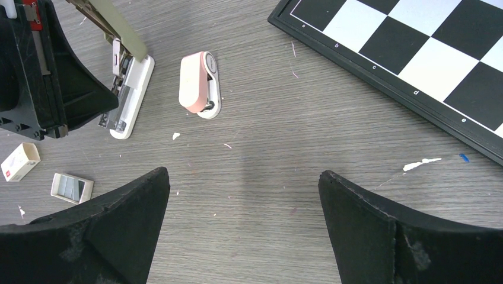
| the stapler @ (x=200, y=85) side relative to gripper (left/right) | left |
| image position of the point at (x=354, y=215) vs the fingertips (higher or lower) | lower |
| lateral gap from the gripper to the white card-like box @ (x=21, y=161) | 0.311 meters left |
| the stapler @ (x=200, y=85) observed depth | 0.236 meters |
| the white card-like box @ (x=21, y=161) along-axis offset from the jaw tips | 0.128 meters |
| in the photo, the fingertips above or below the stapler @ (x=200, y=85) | below |
